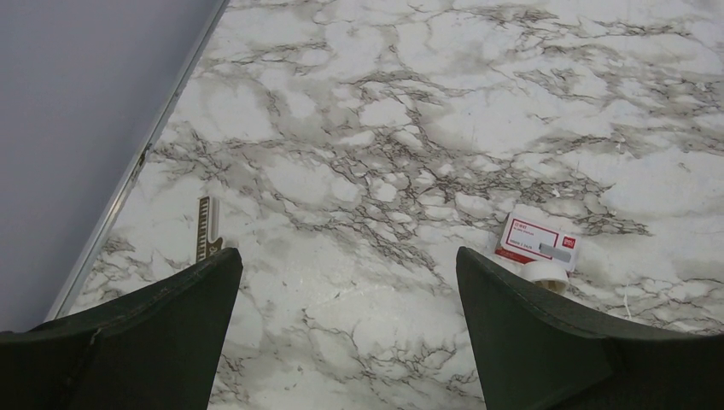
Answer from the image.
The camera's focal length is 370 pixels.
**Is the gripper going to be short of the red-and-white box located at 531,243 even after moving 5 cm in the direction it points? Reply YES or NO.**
YES

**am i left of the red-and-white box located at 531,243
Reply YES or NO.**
YES

